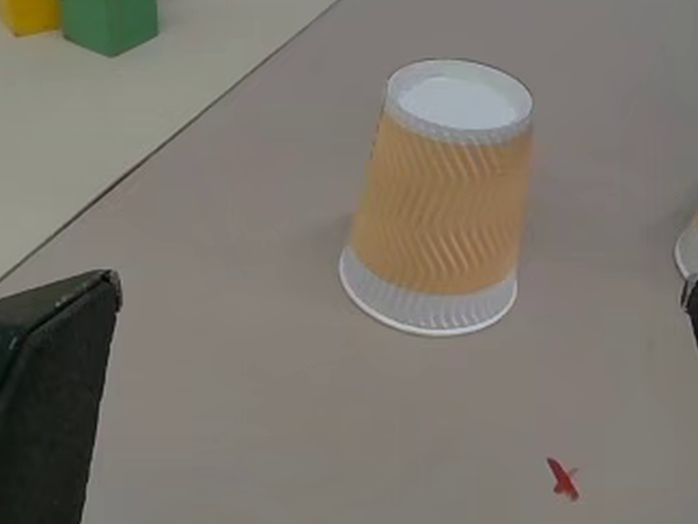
What's the depth to the spot at x=182, y=406? Answer in centimeters. Answer: Judging by eye, the spot at x=182, y=406 is 29.3 centimetres from the camera.
How far does the spot at x=464, y=240 lie from the point of view of this shot? Answer in centimeters. Answer: The camera's distance to the spot at x=464, y=240 comes out to 31.1 centimetres.
What depth does the camera see the spot at x=574, y=376 at? Answer in centimeters. Answer: The spot at x=574, y=376 has a depth from the camera of 31.5 centimetres.
19 centimetres — is the spot at x=419, y=287 closer than that to the camera? Answer: Nope.
From where this photo was taken, how far away is the spot at x=110, y=259? Answer in centimeters. Answer: In this image, the depth of the spot at x=110, y=259 is roughly 35.0 centimetres.
At what distance from the camera does the spot at x=509, y=440 appear? Answer in centimeters. Answer: From the lens, the spot at x=509, y=440 is about 28.9 centimetres away.
